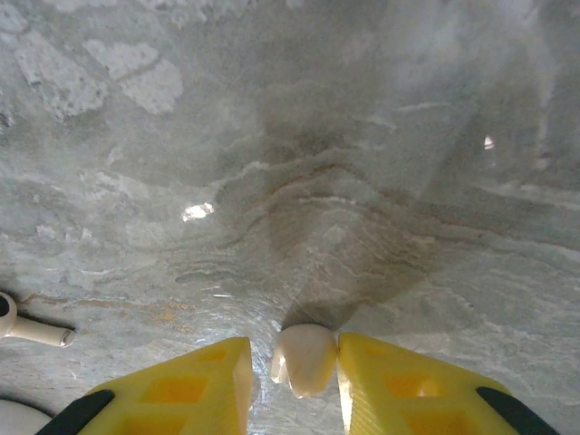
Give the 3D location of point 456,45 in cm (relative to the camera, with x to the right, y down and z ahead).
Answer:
(2.4, -2.5, 5.1)

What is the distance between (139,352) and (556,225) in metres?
0.12

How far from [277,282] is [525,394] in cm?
8.2

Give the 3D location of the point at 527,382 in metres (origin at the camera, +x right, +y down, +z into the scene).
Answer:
(0.067, 0.047, 0.099)

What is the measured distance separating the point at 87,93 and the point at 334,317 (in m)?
0.07

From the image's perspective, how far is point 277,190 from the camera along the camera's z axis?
0.234 ft

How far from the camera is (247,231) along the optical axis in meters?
0.08

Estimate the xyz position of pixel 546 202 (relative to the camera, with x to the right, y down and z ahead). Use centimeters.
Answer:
(4.6, -0.3, 6.4)

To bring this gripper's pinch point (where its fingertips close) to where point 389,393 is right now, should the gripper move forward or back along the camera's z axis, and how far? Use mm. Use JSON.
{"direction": "back", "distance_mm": 31}

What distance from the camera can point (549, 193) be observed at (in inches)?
2.47

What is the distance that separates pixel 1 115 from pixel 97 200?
0.93 inches

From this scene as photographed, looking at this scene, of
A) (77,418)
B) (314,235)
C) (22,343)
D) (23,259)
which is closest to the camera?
(77,418)

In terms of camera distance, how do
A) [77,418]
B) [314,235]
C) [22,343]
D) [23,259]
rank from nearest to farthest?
[77,418] → [314,235] → [23,259] → [22,343]

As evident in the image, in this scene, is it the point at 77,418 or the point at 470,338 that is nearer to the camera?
the point at 77,418

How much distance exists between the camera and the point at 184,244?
85mm

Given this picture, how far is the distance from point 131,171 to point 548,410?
0.13 metres

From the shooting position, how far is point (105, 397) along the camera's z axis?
6.2 cm

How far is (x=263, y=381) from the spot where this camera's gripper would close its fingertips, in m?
0.04

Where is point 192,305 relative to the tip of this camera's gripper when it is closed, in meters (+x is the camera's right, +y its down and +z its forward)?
(-0.029, -0.011, 0.006)

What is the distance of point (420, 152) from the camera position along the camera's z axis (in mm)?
62

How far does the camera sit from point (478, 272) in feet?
0.25

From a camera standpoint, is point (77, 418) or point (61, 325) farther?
point (61, 325)

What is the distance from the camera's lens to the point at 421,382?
2.79 inches

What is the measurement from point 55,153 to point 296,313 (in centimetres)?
6.8

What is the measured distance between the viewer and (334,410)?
4.96 inches

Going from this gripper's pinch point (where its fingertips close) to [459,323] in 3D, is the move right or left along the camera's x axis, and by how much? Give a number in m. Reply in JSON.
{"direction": "right", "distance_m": 0.041}
